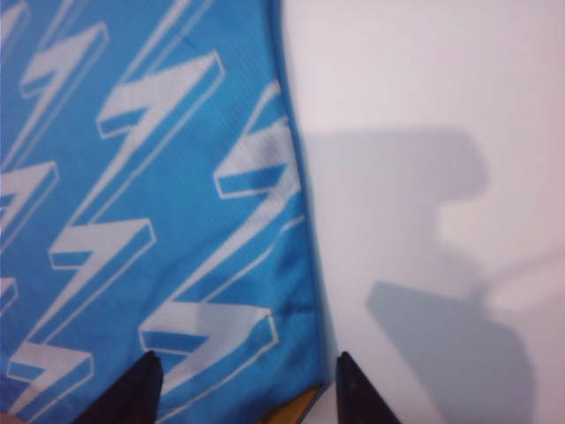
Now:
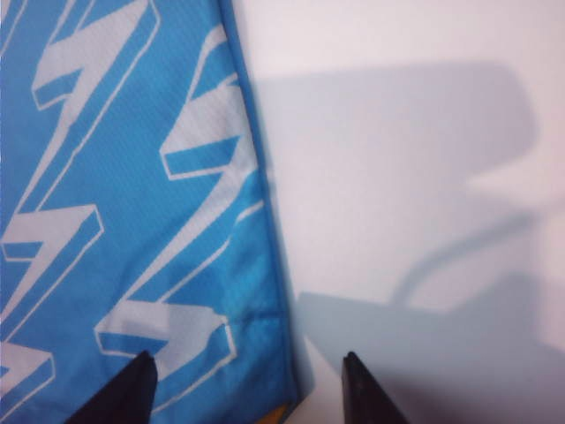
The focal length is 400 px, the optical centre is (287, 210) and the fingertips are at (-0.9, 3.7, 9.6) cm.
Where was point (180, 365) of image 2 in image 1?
[220, 357]
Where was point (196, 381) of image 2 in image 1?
[238, 367]
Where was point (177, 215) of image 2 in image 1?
[224, 227]
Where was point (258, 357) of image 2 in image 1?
[297, 343]
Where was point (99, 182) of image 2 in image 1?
[154, 199]
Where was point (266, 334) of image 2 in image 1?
[303, 325]
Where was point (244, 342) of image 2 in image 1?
[285, 331]
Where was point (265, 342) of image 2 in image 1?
[302, 331]
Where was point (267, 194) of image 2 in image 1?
[307, 210]
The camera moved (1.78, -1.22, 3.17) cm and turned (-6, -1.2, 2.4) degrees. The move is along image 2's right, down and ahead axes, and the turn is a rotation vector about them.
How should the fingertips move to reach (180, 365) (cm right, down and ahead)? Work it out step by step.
In image 1: (220, 357)
Lens distortion: small
With the camera's turn undone = (220, 357) rotated by (6, 1.2, -2.4) degrees = (236, 313)
Parallax in x = 236 - 180 = 56 px
Pixels from centre = 236 - 287 = -51 px
Depth = (focal length × move right - pixels from centre × move ahead) / parallax = (400 × 1.78 - (-51) × 3.17) / 56 = (712 - (-161.67)) / 56 = 873.67 / 56 = 15.6 cm
Right of the camera = (x - centre x) × depth / focal length = (180 - 287) × 15.6 / 400 = -4.2 cm
Down from the camera = (y - centre y) × depth / focal length = (365 - 210) × 15.6 / 400 = 6.0 cm
From the fingertips = (right, down, depth) - fingertips = (-4.2, 6.0, 15.6) - (-0.9, 3.7, 9.6) = (-3.3, 2.3, 6.0) cm
Between the fingers? no
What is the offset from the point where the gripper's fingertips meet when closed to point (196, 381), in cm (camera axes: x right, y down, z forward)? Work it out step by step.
In image 1: (238, 367)
Lens distortion: small
With the camera's turn undone = (238, 367) rotated by (6, 1.2, -2.4) degrees = (254, 322)
Parallax in y = 322 - 381 = -59 px
Pixels from centre = 322 - 210 = 112 px
Depth = (focal length × move down - pixels from centre × move ahead) / parallax = (400 × (-1.22) - 112 × 3.17) / (-59) = (-488 - 355.04) / (-59) = -843.04 / (-59) = 14.3 cm
Right of the camera = (x - centre x) × depth / focal length = (196 - 287) × 14.3 / 400 = -3.3 cm
Down from the camera = (y - centre y) × depth / focal length = (381 - 210) × 14.3 / 400 = 6.1 cm
From the fingertips = (right, down, depth) - fingertips = (-3.3, 6.1, 14.3) - (-0.9, 3.7, 9.6) = (-2.4, 2.4, 4.7) cm
Between the fingers? no
